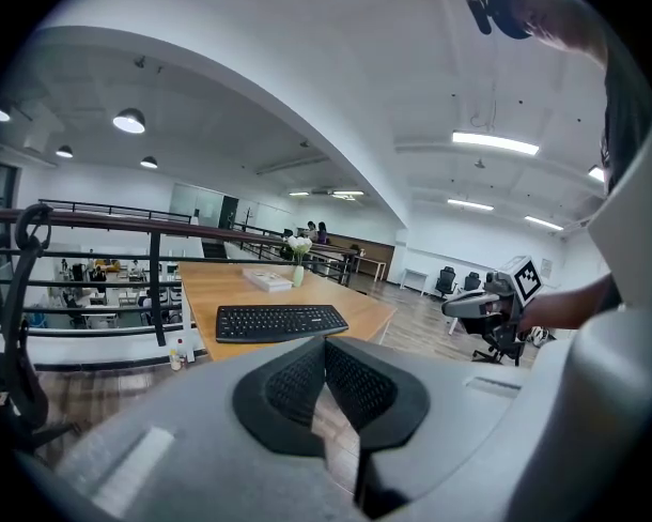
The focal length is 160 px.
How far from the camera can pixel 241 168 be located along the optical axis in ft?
17.357

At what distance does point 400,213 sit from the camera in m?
4.097

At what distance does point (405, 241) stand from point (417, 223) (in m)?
0.760

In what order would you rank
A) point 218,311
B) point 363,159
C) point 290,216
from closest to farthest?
point 218,311, point 363,159, point 290,216

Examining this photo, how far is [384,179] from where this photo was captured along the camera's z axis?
2933 mm

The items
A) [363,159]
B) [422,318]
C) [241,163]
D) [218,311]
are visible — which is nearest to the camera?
[218,311]

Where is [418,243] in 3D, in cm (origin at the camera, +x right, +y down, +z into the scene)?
(315.9, -59.8, 506.7)

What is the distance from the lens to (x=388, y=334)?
7.073 feet

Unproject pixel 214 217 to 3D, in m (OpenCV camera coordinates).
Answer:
(-4.325, -1.673, 5.407)

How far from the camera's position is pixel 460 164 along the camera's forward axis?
8.688ft

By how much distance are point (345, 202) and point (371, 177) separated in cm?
400.5

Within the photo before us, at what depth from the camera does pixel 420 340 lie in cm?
207.4

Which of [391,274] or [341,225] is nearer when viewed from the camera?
[391,274]

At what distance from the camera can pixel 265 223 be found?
6296 millimetres

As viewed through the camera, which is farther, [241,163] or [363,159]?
[241,163]

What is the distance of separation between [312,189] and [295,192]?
35.66 inches

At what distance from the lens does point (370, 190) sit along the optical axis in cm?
278.6

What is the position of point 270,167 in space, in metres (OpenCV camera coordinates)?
(-2.051, -3.493, 5.343)

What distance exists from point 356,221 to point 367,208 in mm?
688

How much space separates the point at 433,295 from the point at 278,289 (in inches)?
222.31

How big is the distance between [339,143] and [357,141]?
53.4 centimetres

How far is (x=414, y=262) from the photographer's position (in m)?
5.140

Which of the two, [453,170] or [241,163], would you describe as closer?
[453,170]
